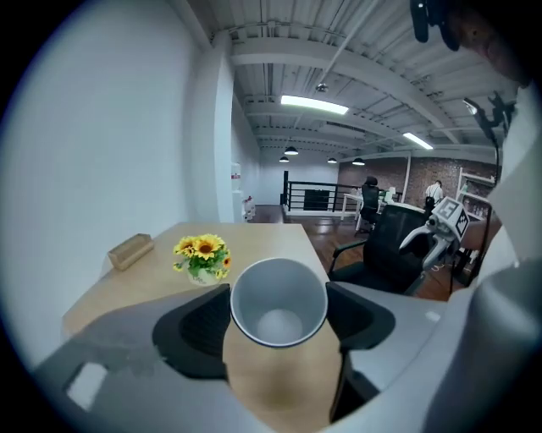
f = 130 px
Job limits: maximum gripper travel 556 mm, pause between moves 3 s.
Q: Camera-to-point at column 220, row 207 range?
A: Approx. 1.23 meters
Q: Now find how far the point at column 323, row 112 is from the cup at column 279, row 296.
A: Approx. 3.78 meters
Q: Let me check the distance from the point at column 180, row 238 to the point at column 301, row 238.
A: Approx. 0.70 meters
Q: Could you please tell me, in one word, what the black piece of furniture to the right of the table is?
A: Chair
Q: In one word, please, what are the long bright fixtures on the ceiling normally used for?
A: Lighting
Q: What distance is the cup at column 279, row 296 from the camera at?
A: Approx. 0.10 meters
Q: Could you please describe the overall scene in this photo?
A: A gripper holds a grey cup above a light wooden table, which also has a pot of yellow flowers and a small wooden box on it. Behind it is an open office-like room with a black chair, a brick wall, a white beamed ceiling and bright lights. A few people or figures can be seen around the room.
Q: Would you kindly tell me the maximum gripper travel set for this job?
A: 556 mm
